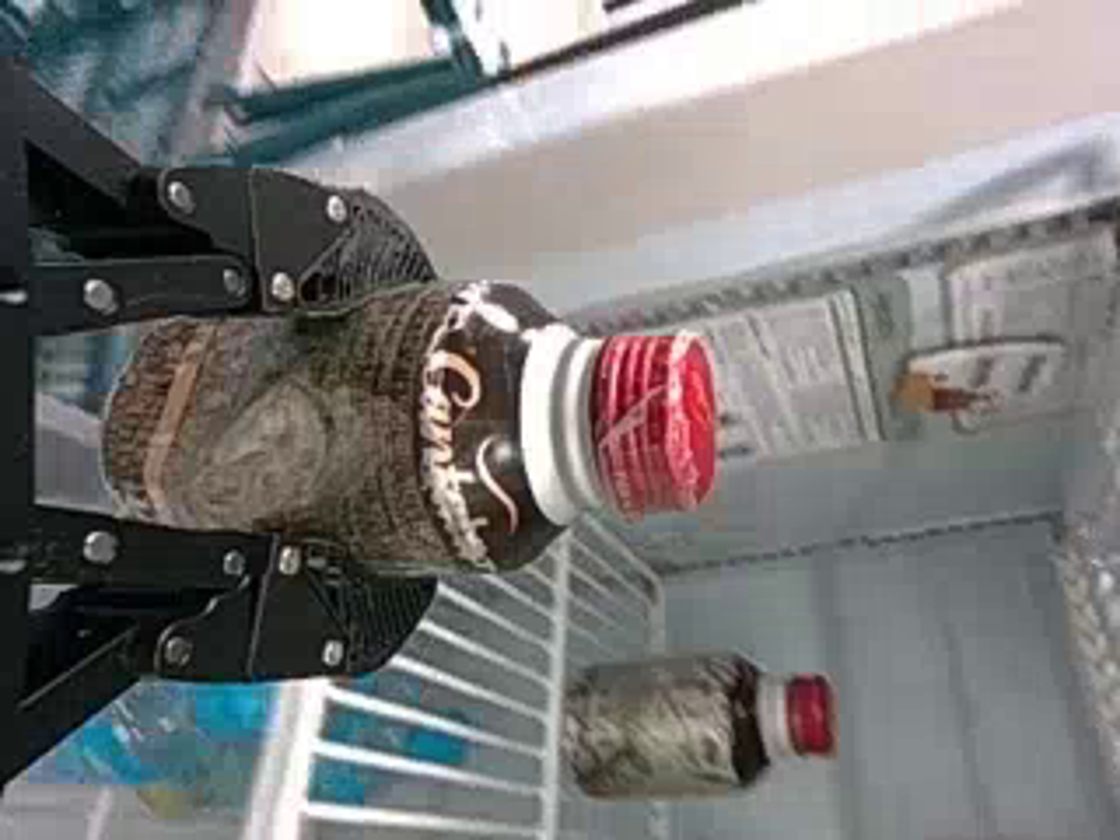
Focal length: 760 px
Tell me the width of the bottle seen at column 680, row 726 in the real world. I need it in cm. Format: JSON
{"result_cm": 6.1}
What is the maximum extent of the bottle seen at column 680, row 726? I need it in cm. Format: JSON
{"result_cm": 12.7}
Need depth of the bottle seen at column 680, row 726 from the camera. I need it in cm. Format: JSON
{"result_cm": 35.2}
